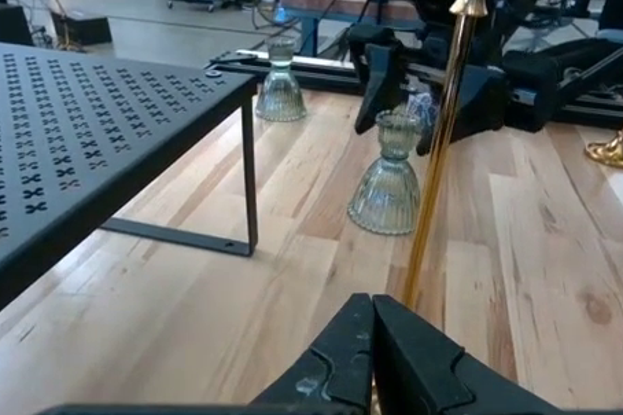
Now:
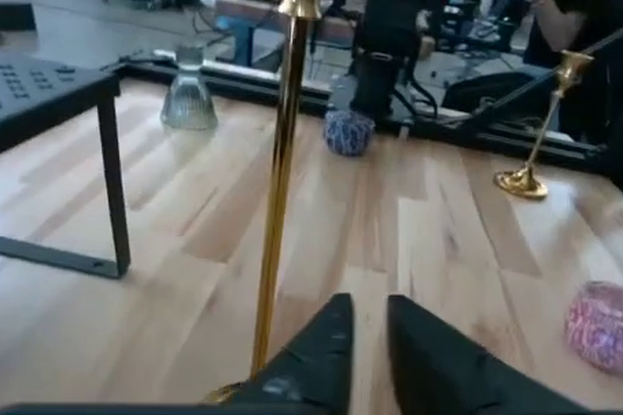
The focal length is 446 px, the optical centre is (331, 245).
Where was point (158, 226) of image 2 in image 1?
[274, 210]
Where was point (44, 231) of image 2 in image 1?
[180, 218]
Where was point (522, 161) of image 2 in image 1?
[613, 131]
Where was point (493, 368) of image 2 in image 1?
on the gripper
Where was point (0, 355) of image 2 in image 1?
[170, 319]
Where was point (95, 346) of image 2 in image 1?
[242, 313]
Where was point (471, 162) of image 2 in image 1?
[558, 136]
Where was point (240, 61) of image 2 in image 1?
[306, 52]
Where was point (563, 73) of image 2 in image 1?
out of view
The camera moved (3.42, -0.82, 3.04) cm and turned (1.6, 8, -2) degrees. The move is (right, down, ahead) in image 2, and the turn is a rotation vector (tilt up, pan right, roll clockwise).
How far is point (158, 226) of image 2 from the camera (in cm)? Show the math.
In image 1: (274, 210)
Lens distortion: small
With the camera's turn undone = (274, 210) rotated by (-1.6, -8, 2) degrees = (210, 219)
Parallax in x = 210 - 158 = 52 px
Pixels from centre = 210 - 331 = -121 px
Depth = (focal length * move right - pixels from centre * move ahead) / parallax = (446 * 3.42 - (-121) * 3.04) / 52 = (1525.32 - (-367.84)) / 52 = 1893.16 / 52 = 36.4 cm
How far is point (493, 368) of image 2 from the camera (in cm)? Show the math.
In image 1: it moves with the camera, so can't triangulate
Depth by eye: about 6.8 cm
